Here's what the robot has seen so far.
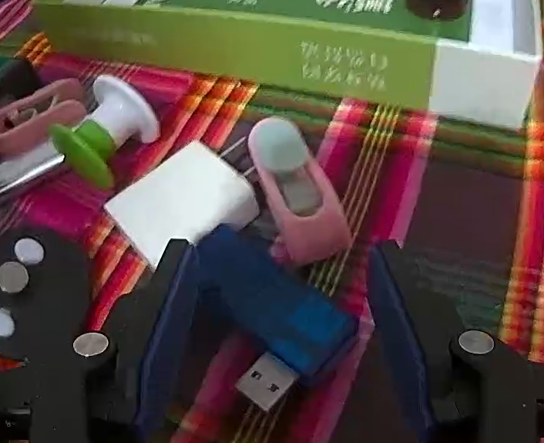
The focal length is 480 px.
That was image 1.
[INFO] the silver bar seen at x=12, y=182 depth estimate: 175 millimetres
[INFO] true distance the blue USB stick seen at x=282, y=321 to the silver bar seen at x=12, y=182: 127 millimetres
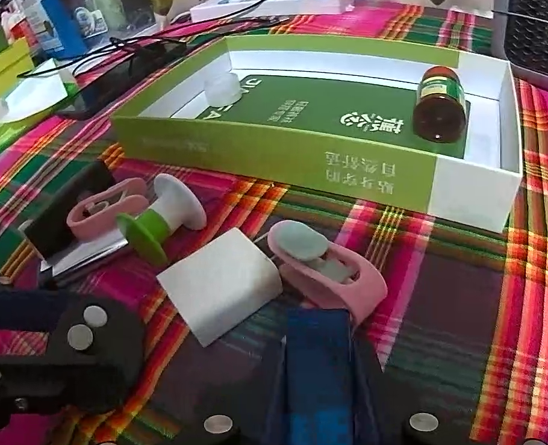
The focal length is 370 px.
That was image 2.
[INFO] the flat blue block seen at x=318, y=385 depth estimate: 105 millimetres
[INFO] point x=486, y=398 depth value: 100 millimetres
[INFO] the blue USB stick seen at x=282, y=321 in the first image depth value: 124 millimetres
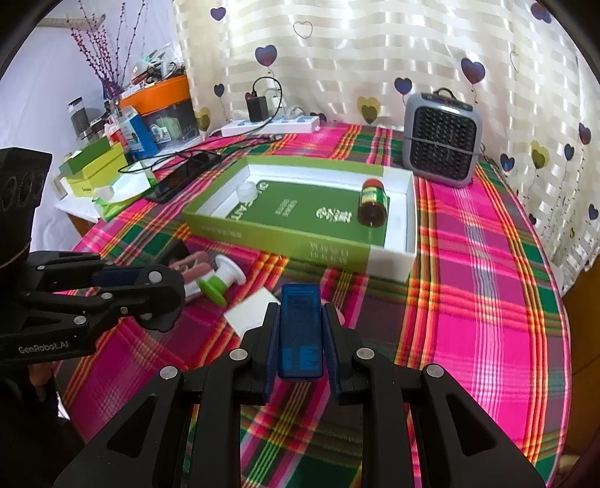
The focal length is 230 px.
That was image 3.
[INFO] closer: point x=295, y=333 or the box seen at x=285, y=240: point x=295, y=333
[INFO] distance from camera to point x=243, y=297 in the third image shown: 193 millimetres
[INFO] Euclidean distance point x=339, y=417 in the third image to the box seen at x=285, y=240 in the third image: 149 millimetres
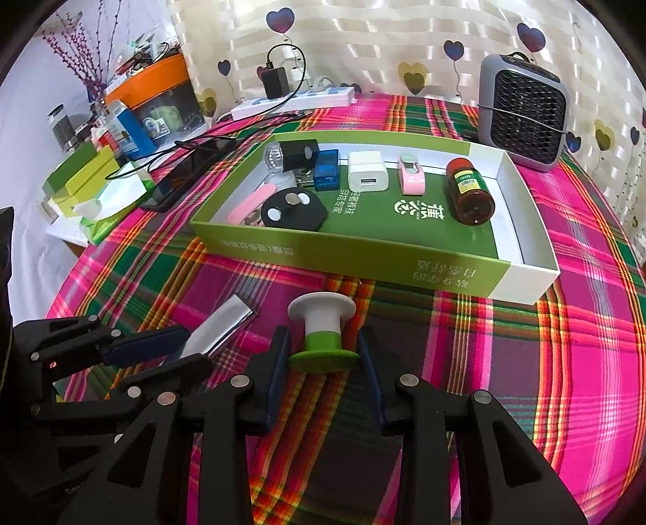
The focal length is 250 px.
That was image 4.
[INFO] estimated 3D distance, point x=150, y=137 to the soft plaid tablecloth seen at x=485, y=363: 738 millimetres
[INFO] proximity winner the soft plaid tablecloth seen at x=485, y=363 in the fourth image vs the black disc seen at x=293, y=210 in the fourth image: the soft plaid tablecloth
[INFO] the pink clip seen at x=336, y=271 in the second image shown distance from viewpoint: 129 millimetres
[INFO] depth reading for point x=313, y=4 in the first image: 221 millimetres
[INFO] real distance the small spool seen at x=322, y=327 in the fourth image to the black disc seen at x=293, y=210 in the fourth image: 92 millimetres
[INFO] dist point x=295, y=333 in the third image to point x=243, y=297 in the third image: 96 millimetres
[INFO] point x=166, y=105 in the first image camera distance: 197 millimetres
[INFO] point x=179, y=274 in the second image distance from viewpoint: 139 millimetres
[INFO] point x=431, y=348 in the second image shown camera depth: 119 millimetres
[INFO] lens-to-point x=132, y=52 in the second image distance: 421 millimetres
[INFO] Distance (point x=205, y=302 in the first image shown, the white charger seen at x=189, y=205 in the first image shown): 30 millimetres
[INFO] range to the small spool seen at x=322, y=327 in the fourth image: 112 millimetres
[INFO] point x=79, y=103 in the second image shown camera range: 347 millimetres
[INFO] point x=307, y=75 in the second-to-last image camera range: 451 millimetres
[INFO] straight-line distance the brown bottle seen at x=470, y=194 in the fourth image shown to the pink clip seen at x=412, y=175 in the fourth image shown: 50 millimetres
